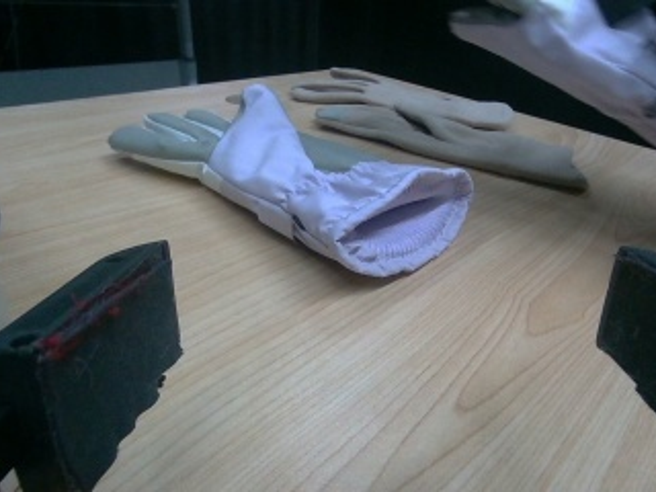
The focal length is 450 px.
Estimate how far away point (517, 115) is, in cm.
52.7
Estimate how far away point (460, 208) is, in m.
0.260
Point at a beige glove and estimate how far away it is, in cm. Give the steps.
Position in the image: (357, 87)
Opposite edges: (305, 82), (514, 113)
Span in the image = √((514 - 305)² + (113 - 82)²) = 211 px
Actual span ≈ 24.0 cm
Distance from the camera = focal length × actual span / span in the image = 450 × 24.0 / 211 = 51.2 cm
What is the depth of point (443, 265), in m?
0.241
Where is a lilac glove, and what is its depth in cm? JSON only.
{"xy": [632, 66], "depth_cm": 23.4}
